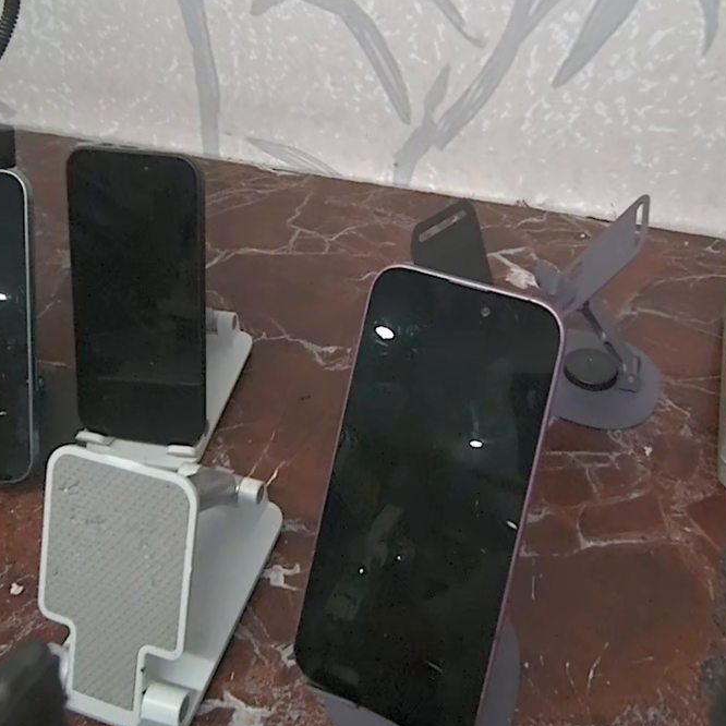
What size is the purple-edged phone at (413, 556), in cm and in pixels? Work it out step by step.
Physical size: about 14.5 cm
Edges: (378, 714), (474, 284)
Size in pixels = sqrt((474 - 378)^2 + (714 - 284)^2) = 441 px
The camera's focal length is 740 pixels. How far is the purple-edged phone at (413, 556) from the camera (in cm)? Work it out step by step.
Depth = focal length * physical size / size in pixels = 740 * 14.5 / 441 = 24.3 cm
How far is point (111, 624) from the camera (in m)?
0.28
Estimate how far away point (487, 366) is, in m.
0.25
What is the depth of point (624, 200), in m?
0.65
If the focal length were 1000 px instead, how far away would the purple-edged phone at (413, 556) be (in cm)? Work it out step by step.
Depth = focal length * physical size / size in pixels = 1000 * 14.5 / 441 = 32.9 cm
